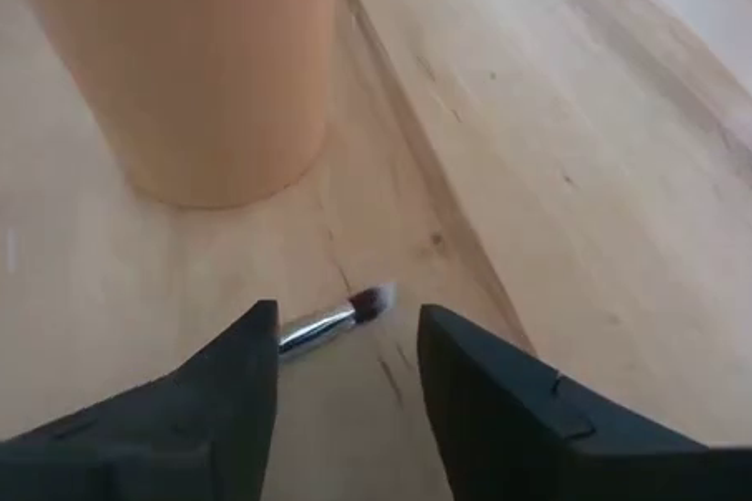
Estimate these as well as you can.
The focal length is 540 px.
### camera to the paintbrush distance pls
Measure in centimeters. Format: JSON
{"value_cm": 11.6}

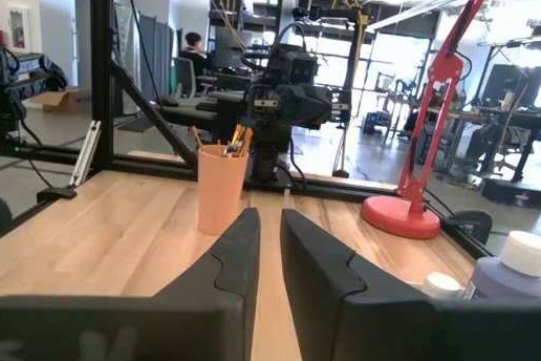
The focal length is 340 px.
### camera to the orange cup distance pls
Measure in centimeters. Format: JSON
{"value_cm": 49.2}

